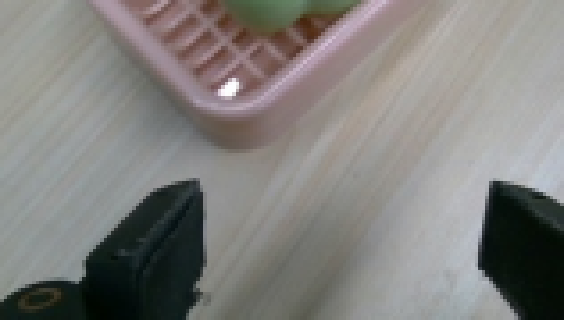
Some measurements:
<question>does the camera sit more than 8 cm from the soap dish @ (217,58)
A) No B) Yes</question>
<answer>B) Yes</answer>
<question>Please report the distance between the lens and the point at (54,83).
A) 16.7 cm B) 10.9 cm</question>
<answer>A) 16.7 cm</answer>
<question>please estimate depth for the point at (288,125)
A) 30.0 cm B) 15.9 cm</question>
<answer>B) 15.9 cm</answer>
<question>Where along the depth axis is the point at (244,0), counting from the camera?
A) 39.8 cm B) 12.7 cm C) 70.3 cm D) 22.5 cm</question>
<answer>B) 12.7 cm</answer>
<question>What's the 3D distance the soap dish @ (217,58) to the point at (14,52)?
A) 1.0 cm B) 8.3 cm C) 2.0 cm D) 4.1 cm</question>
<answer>B) 8.3 cm</answer>
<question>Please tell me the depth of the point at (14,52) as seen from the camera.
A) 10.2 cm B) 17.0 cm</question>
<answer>B) 17.0 cm</answer>
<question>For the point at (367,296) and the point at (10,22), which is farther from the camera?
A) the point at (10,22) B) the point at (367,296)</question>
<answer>A) the point at (10,22)</answer>
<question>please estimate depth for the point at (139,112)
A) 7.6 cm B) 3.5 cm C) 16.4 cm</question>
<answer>C) 16.4 cm</answer>
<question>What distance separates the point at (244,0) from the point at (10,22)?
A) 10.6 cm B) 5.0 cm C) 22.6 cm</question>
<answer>A) 10.6 cm</answer>
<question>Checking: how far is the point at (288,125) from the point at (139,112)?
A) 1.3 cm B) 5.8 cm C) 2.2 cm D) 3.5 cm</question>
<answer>B) 5.8 cm</answer>
